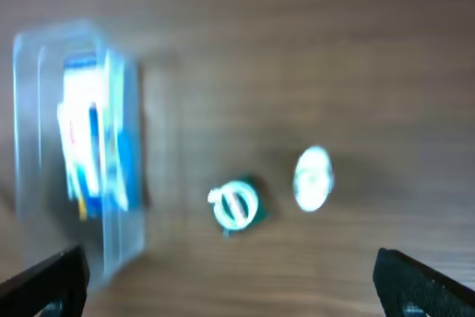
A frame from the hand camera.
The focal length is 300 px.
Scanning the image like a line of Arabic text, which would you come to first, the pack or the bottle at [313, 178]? the bottle
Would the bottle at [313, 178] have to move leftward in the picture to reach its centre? yes
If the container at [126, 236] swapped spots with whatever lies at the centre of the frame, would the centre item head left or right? left
